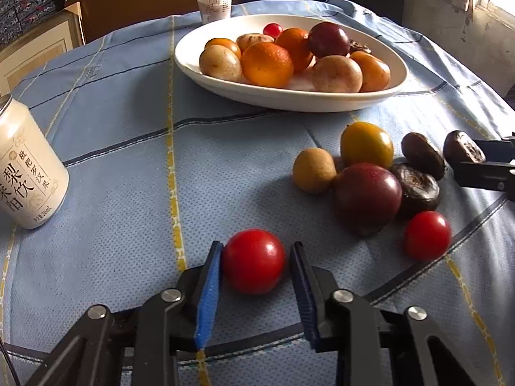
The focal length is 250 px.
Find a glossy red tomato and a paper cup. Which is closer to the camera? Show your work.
Glossy red tomato: pixel (254, 260), depth ≈ 10.3 cm
Paper cup: pixel (213, 1), depth ≈ 33.8 cm
Depths: 10.3 < 33.8
Closer: glossy red tomato
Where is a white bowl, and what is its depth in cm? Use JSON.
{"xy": [260, 97], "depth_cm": 17.0}
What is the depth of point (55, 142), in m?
0.19
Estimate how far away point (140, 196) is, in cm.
15.4
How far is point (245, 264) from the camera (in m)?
0.10
